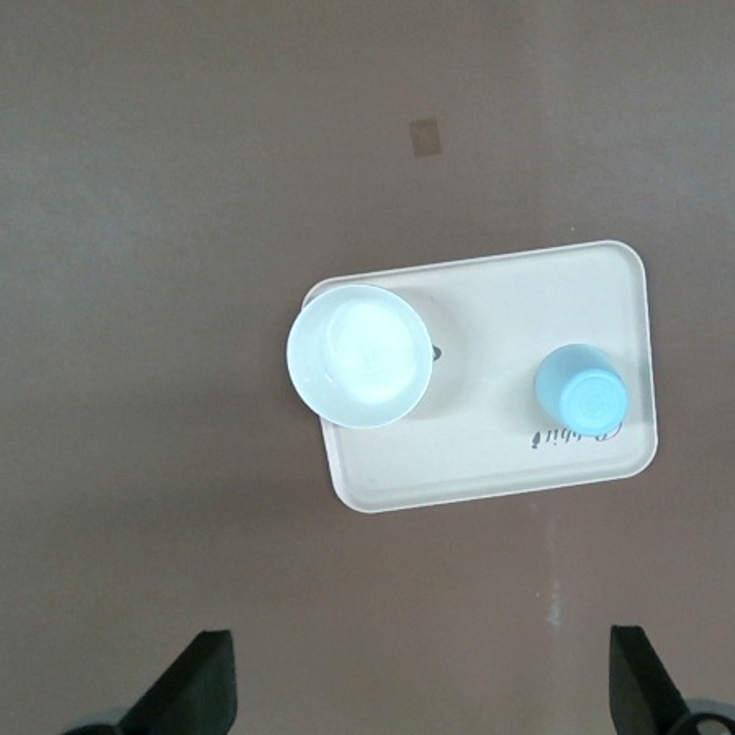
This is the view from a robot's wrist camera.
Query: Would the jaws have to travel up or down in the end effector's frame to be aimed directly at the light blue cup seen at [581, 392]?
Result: up
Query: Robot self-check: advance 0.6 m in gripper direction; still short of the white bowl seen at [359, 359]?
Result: no
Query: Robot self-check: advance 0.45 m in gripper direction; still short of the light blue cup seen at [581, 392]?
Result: no
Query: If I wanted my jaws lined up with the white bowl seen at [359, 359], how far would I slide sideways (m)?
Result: left by 0.084 m
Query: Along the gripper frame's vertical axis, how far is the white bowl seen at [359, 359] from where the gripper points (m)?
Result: up by 0.063 m
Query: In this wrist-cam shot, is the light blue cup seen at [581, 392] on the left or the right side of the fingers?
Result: right
